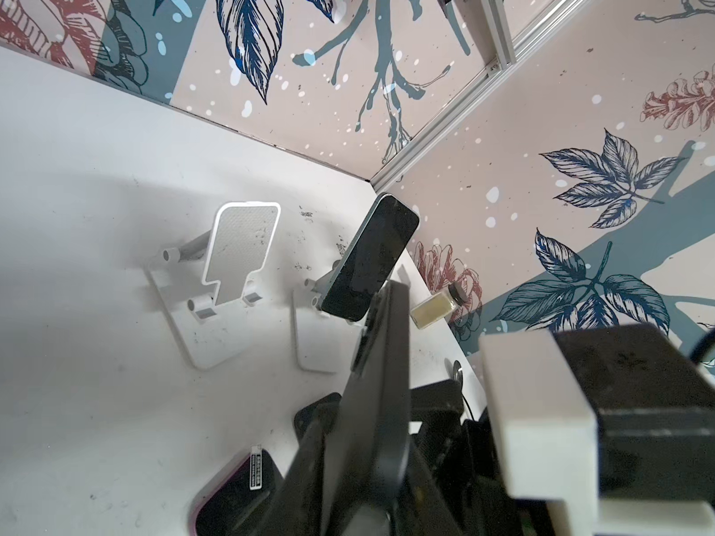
pixel (554, 407) distance from lens = 7 centimeters.
greater camera distance (pixel (393, 189), pixel (77, 51)) = Pixel (393, 189).
pixel (246, 64) observed depth = 45 centimeters.
distance between pixel (52, 200) and pixel (393, 189) = 75 centimeters.
farthest of pixel (555, 335) and pixel (174, 27) = Pixel (174, 27).
